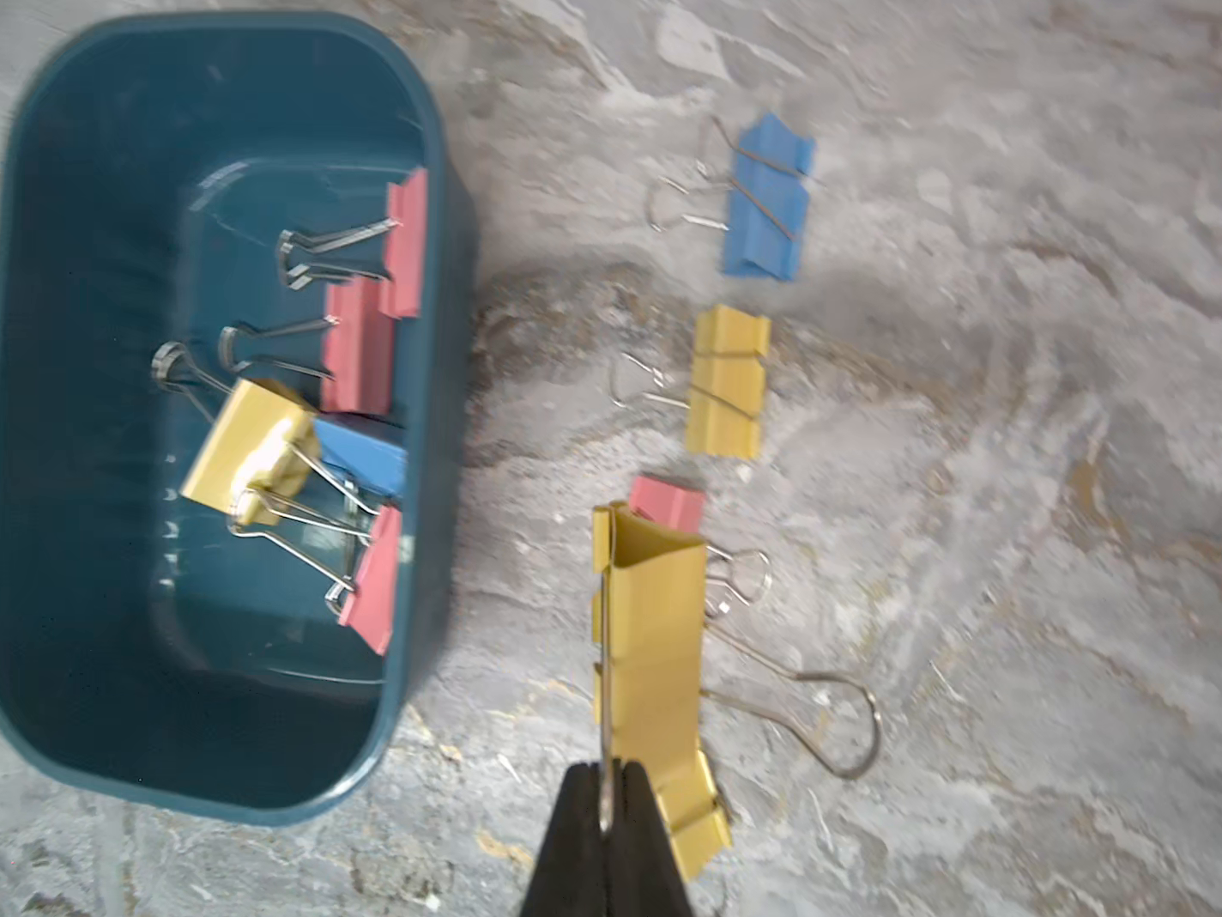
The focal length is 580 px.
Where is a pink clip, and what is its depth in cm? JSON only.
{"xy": [371, 604], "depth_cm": 23.1}
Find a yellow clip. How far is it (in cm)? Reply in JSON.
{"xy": [262, 425], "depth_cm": 22.5}
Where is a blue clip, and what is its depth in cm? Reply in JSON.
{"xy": [771, 154], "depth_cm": 21.3}
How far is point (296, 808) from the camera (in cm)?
18.4
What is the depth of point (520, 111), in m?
0.243
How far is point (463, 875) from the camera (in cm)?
24.5
